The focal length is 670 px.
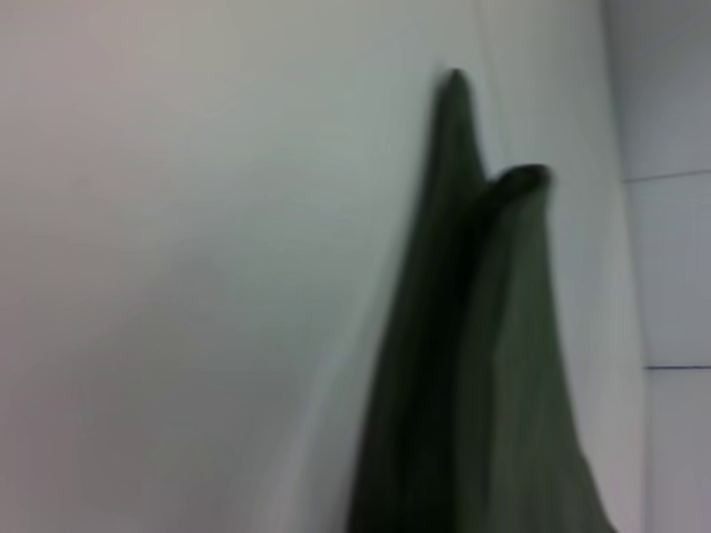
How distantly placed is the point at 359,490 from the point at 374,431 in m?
0.017

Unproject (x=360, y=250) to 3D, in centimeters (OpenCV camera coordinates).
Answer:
(0.4, -0.6, 19.4)

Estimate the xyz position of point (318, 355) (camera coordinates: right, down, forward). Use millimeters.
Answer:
(-7, 21, 168)

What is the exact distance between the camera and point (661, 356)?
3.871 ft

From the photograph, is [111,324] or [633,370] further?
[633,370]

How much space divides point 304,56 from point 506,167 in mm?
214

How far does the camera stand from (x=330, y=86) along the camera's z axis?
7.26 inches

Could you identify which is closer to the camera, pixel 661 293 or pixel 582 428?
pixel 582 428

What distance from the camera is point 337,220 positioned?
0.183m

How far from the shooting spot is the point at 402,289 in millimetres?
222

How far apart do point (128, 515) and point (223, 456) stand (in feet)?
0.084

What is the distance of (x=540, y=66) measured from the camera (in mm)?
468

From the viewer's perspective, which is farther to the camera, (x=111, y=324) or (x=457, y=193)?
(x=457, y=193)

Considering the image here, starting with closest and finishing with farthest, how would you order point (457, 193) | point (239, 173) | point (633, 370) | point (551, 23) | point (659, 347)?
point (239, 173) → point (457, 193) → point (551, 23) → point (633, 370) → point (659, 347)

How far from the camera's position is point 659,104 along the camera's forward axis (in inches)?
35.52

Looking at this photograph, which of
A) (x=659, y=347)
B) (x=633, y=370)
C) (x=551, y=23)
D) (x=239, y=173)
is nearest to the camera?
(x=239, y=173)

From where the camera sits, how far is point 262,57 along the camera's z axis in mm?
154

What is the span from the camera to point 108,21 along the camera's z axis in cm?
11.3

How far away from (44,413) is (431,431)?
0.125 meters

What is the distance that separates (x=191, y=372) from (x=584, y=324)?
0.514 metres

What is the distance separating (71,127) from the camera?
4.12 inches

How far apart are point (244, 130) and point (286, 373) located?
0.181ft

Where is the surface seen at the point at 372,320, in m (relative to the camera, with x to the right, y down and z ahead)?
(0.007, 0.015, 0.199)
